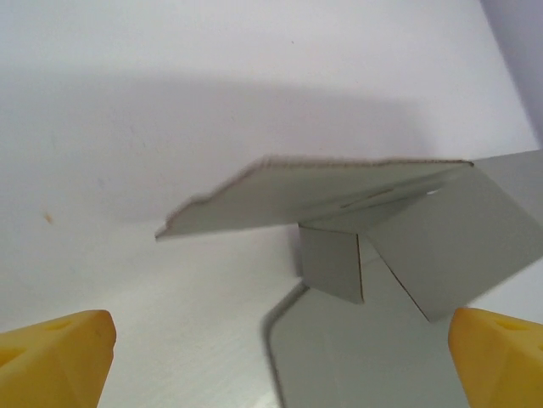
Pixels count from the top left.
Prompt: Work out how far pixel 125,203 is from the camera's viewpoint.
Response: 16.3 centimeters

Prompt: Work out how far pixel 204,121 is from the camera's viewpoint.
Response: 20.1 centimeters

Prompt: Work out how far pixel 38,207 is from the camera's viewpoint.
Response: 14.2 centimeters

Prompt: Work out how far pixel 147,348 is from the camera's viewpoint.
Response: 15.2 centimeters

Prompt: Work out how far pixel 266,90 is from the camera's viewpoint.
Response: 23.8 centimeters

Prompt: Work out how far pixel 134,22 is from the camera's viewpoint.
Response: 19.1 centimeters

